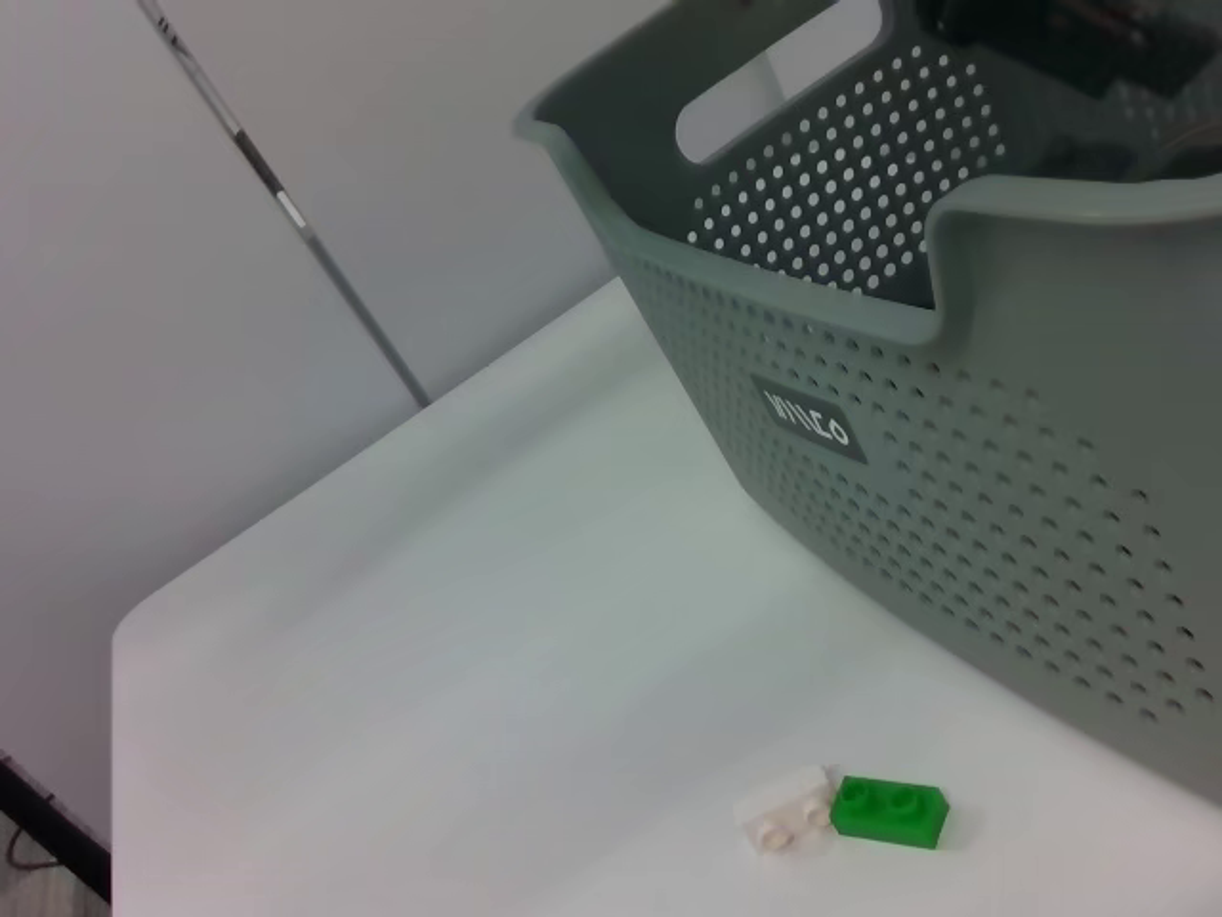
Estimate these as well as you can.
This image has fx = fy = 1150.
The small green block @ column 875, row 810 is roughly 1.7cm across.
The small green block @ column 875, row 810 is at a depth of 34.5cm.
